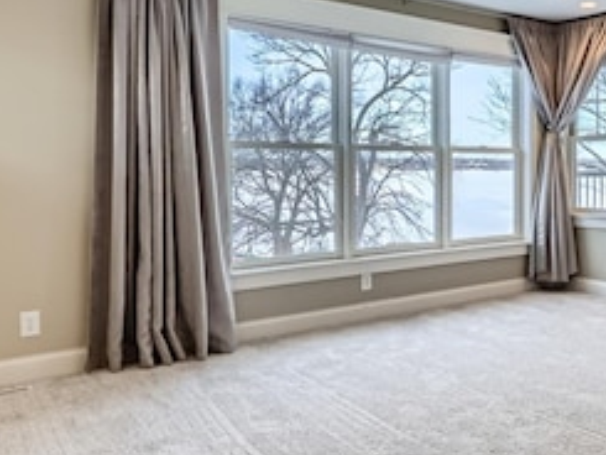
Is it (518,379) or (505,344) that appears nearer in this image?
(518,379)

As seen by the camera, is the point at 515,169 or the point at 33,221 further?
the point at 515,169

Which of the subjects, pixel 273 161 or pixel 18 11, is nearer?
pixel 18 11

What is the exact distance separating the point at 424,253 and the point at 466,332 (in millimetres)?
907

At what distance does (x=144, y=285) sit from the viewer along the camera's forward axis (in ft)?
13.5

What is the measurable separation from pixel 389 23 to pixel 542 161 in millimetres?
1923

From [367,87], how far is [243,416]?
8.54ft

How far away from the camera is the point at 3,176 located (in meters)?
3.95

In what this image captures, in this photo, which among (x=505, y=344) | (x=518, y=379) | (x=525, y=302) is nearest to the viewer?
(x=518, y=379)

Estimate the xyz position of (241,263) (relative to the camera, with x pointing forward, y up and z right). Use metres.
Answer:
(4.65, -0.22, -0.35)

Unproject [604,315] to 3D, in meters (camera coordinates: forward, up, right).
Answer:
(4.79, -0.67, 2.26)

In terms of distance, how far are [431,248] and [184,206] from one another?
205 centimetres

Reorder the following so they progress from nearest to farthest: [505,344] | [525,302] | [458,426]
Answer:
[458,426] < [505,344] < [525,302]

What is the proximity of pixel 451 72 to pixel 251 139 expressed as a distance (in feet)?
5.85

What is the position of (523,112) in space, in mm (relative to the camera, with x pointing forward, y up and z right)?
(5698, 1018, 1954)

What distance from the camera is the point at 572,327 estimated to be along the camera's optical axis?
4.51m

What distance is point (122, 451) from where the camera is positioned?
3046 mm

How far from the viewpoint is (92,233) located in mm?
4104

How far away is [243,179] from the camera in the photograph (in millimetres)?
4662

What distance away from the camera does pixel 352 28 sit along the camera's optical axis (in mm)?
4746

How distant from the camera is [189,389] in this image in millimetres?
3766

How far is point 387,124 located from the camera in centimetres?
510

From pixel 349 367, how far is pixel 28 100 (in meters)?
2.23
